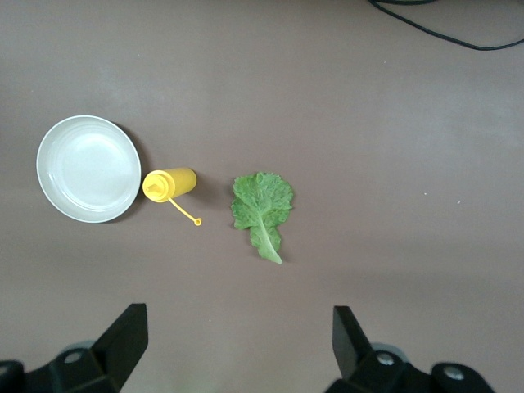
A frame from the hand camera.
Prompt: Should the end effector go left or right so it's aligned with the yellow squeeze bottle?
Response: Left

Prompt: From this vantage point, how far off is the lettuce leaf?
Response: 58.7 cm

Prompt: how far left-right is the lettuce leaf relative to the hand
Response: Right by 0.9 cm

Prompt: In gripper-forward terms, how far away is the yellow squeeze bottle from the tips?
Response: 31.1 cm

